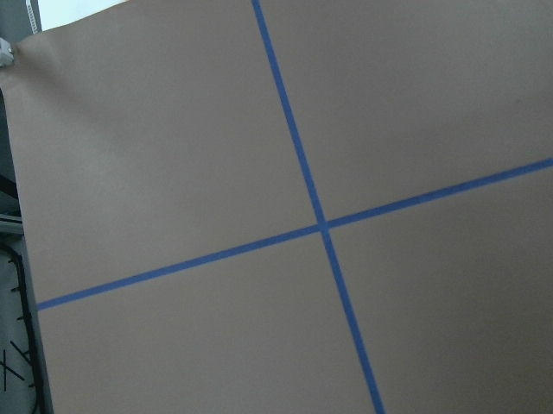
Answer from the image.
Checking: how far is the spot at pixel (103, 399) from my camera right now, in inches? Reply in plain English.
The depth of the spot at pixel (103, 399) is 19.7 inches.
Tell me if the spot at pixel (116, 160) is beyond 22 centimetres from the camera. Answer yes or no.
Yes.
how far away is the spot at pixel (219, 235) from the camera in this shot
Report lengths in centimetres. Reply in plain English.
Relative to the camera, the spot at pixel (219, 235) sits at a depth of 50.4 centimetres.
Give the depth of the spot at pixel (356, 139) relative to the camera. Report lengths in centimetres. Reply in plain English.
The camera is separated from the spot at pixel (356, 139) by 49.0 centimetres.
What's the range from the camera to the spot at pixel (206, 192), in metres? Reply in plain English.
The camera is separated from the spot at pixel (206, 192) by 0.515 metres.
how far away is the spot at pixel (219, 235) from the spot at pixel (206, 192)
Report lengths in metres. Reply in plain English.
The vector from the spot at pixel (206, 192) to the spot at pixel (219, 235) has a length of 0.059 metres.
